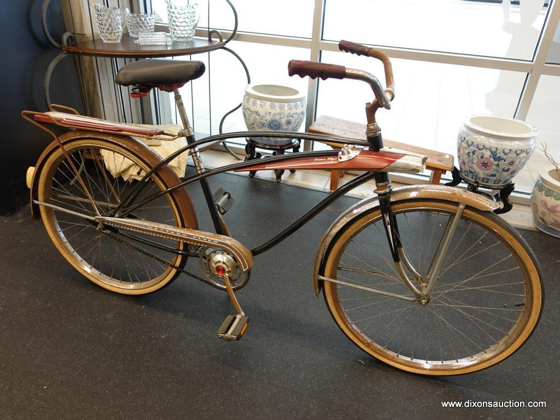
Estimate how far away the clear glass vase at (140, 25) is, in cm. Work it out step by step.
Endpoints: (126, 25), (155, 25)
Real size ~ 15.4 cm
Size in pixels = 155 - 126 = 29 px
Focal length ~ 430 px
Distance from the camera = focal length * real size / size in pixels = 430 * 15.4 / 29 = 228.3 cm
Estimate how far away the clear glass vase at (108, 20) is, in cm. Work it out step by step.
Endpoints: (108, 6), (108, 43)
Real size ~ 19.1 cm
Size in pixels = 43 - 6 = 37 px
Distance from the camera = focal length * real size / size in pixels = 430 * 19.1 / 37 = 222.0 cm
